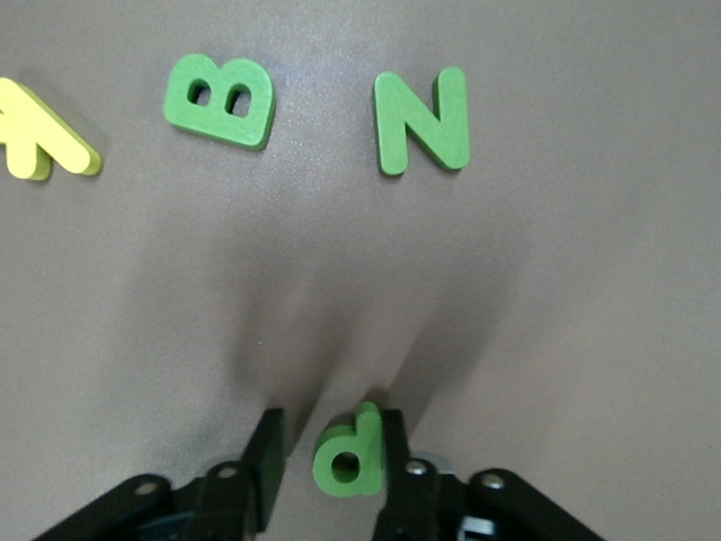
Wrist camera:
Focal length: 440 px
> How much distance separates the camera from the spot at 642,454 (cm)?
17.1 centimetres
> What depth does the camera see the spot at 444,251 at (cm)?
15.1 centimetres
> how far is the spot at 320,71 from the spot at 642,454 in real life
Give it in cm.
18.7 centimetres
> I want to know how far the spot at 320,71 is from the camera. Give it in cm.
13.9 centimetres
> what depth is the spot at 371,302 at
Give it in cm.
15.1 centimetres
> If I'm looking through this camera, how far away is the spot at 45,506 (cm)?
15.0 centimetres
> Quick one: depth of the spot at 281,295 (cm)?
14.8 centimetres
